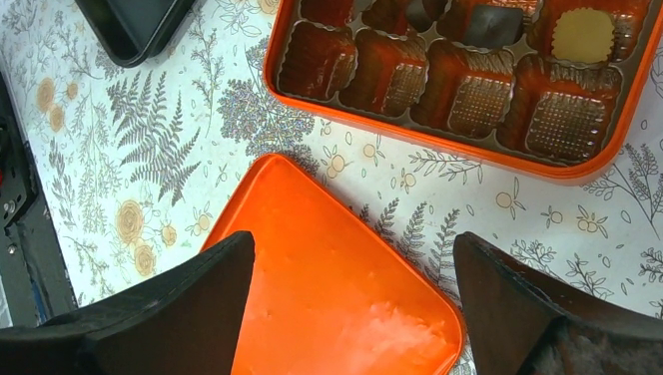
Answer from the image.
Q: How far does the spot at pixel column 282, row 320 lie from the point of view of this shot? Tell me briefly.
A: The spot at pixel column 282, row 320 sits about 29.9 cm away.
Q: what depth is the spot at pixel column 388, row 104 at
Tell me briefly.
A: Estimated at 26.2 cm.
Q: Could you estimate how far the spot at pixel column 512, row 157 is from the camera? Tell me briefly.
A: Looks like 17.4 cm.
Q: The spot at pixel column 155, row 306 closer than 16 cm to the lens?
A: yes
